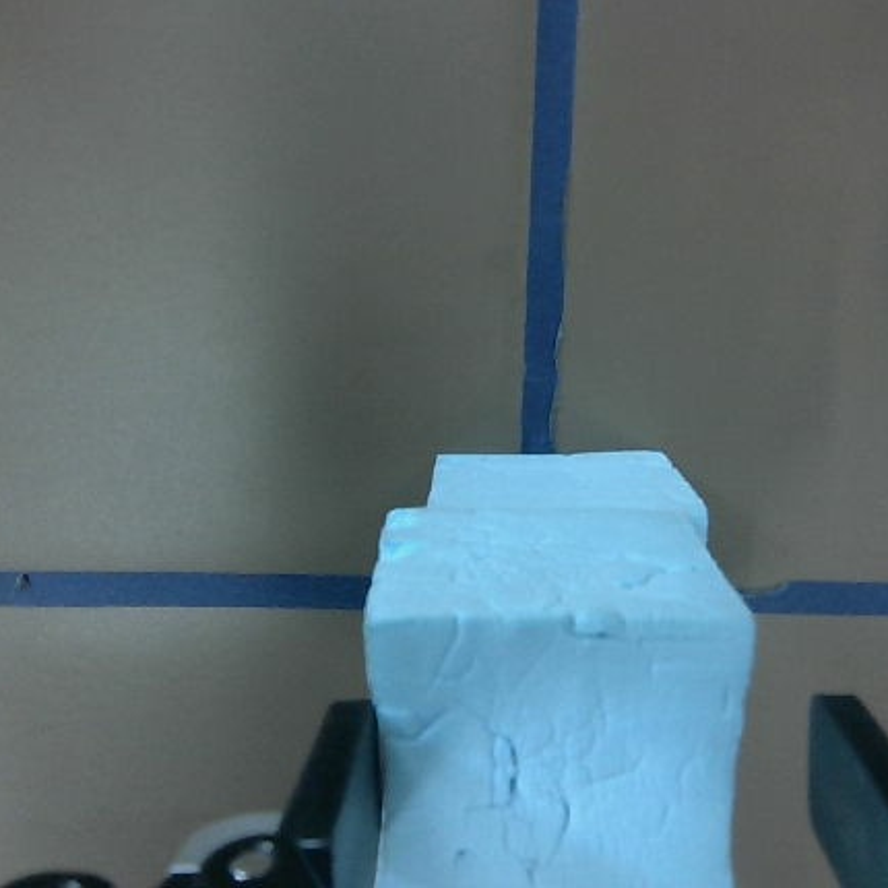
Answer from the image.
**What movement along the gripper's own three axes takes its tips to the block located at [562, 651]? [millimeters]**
left 4 mm, up 13 mm, forward 5 mm

